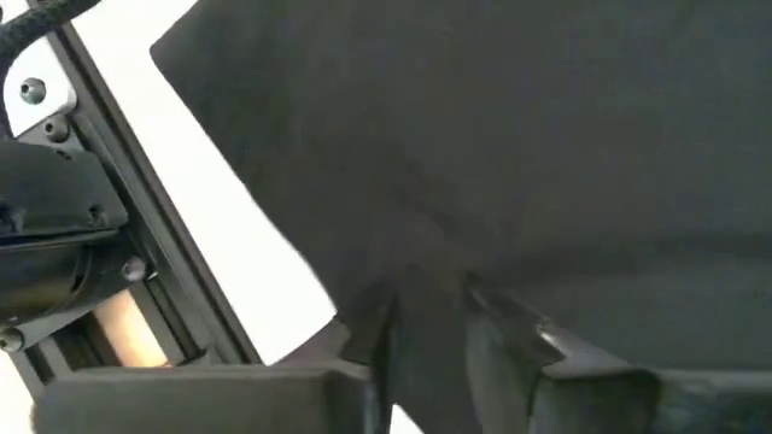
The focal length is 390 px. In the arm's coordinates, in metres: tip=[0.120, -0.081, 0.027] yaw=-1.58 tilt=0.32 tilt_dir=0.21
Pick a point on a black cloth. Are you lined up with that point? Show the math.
Black cloth: pixel (460, 138)
Going straight down, the gripper lands at: (424, 269)
Error right in the image: about 0.013 m
Error up in the image: about 0.047 m
Image right, in the arm's axes = (cos(yaw), sin(yaw)) = (cos(-1.58), sin(-1.58)) = (-0.009, -1.000)
Image up, in the arm's axes = (-sin(yaw), cos(yaw)) = (1.000, -0.009)
Move = error right * image right + error up * image up = 0.013 * (-0.009, -1.000) + 0.047 * (1.000, -0.009) = (0.047, -0.013) m
Goal = tip + move = (0.120, -0.081) + (0.047, -0.013) = (0.167, -0.094) m
Distance to move = sqrt(0.047^2 + (-0.013)^2) = 0.049 m
Lined up (within 0.02 m)? 0.049 >= 0.02, so no
